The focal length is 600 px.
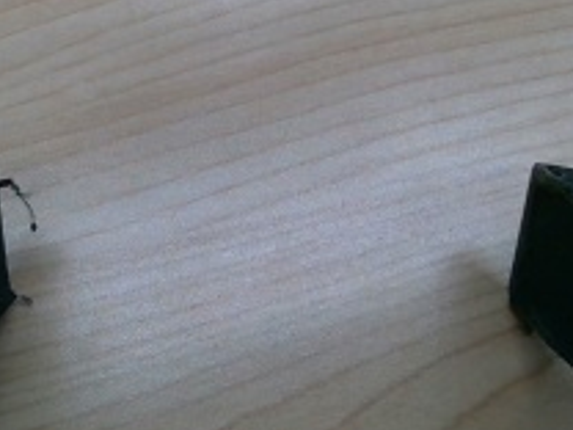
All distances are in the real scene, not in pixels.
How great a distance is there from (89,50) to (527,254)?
0.09 metres

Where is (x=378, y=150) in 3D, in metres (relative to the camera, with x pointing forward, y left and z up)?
(0.115, -0.017, 0.012)

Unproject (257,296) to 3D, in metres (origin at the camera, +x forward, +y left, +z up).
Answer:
(0.101, 0.005, -0.013)

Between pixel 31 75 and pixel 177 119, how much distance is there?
31mm

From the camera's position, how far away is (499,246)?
110mm

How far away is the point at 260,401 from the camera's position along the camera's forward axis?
0.310 feet

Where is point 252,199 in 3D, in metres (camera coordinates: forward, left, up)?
(0.108, 0.007, 0.003)

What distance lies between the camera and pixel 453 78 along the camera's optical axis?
12.3 centimetres

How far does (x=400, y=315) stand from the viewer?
103 millimetres

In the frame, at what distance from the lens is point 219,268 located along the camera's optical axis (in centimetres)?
10.2

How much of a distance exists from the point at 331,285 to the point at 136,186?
38 millimetres

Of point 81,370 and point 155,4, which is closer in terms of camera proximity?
point 81,370

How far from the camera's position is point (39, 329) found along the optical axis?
0.09 m

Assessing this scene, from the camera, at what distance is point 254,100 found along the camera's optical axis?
0.12 metres

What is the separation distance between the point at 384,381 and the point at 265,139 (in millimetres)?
47

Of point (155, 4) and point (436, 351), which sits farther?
point (155, 4)

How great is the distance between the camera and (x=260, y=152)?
0.11 metres

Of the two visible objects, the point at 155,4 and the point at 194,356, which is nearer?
the point at 194,356

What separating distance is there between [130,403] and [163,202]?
34 mm

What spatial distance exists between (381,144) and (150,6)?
5.6 cm

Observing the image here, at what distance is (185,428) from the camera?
9.1cm
